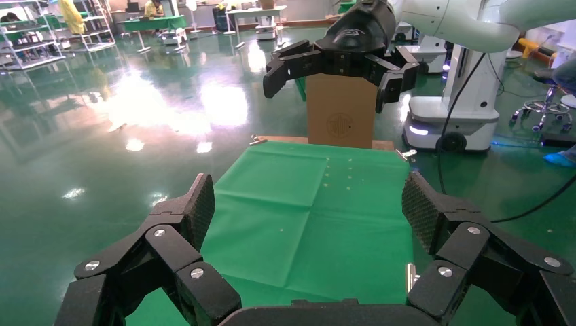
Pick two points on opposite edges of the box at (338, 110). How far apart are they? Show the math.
True size ≈ 36.4 cm
Opposite edges: (307, 108), (375, 113)
Size in pixels = √((375 − 307)² + (113 − 108)²) = 68 px
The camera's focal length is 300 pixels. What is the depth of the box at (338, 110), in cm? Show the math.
Depth = focal length × true size / size in pixels = 300 × 36.4 / 68 = 160.6 cm
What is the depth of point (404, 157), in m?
1.010
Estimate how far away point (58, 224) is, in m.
1.856
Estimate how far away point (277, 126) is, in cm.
290.1
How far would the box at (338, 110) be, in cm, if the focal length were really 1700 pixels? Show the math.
Depth = focal length × true size / size in pixels = 1700 × 36.4 / 68 = 910.0 cm
